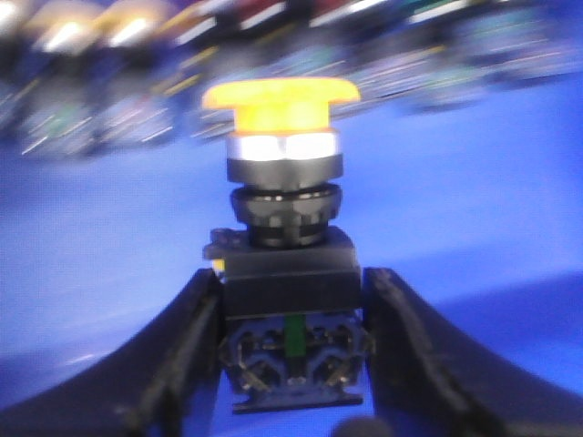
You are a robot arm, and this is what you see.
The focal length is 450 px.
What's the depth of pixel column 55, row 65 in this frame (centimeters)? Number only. 24.6
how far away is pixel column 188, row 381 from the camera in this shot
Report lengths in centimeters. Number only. 8.2
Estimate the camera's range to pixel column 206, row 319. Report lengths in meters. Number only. 0.098
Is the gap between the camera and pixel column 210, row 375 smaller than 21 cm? Yes
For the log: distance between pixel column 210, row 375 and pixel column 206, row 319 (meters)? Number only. 0.015
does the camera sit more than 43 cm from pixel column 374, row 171 No
